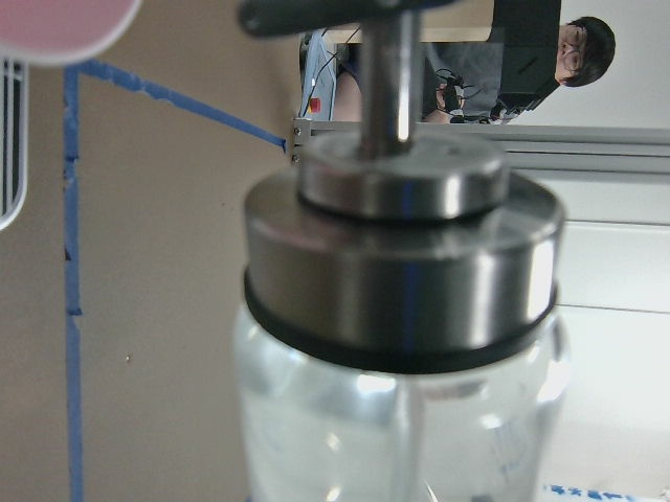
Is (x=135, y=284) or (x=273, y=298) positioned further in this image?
(x=135, y=284)

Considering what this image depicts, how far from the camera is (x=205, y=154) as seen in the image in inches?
15.16

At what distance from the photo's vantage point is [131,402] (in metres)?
0.307

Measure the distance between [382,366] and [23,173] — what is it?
16.8cm

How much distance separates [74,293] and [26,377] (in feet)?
0.153

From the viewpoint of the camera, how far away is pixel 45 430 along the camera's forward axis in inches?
9.31

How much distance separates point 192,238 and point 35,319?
0.509 feet

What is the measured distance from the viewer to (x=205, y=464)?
422 millimetres

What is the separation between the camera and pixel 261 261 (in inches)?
9.93

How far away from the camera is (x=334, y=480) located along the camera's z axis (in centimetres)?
22.5

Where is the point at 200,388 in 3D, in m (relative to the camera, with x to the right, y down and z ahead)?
(-0.113, 0.116, 0.404)

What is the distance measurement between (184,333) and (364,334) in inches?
8.17

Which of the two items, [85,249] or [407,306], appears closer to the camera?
[407,306]

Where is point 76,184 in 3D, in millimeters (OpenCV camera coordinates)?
(-133, -33, 248)

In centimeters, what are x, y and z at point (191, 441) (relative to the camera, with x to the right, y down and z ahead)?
(-11.8, 15.6, 39.2)

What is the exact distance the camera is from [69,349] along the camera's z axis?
9.86 inches

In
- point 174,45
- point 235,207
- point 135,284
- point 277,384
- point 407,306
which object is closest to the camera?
point 407,306

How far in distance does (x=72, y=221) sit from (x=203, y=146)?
15.2cm

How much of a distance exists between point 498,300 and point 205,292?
233 millimetres

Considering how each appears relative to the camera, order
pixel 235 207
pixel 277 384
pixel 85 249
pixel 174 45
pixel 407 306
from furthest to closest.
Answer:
pixel 235 207 → pixel 174 45 → pixel 85 249 → pixel 277 384 → pixel 407 306

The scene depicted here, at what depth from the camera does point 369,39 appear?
0.230m

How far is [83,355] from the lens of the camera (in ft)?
0.855

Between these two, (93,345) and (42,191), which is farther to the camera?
(93,345)
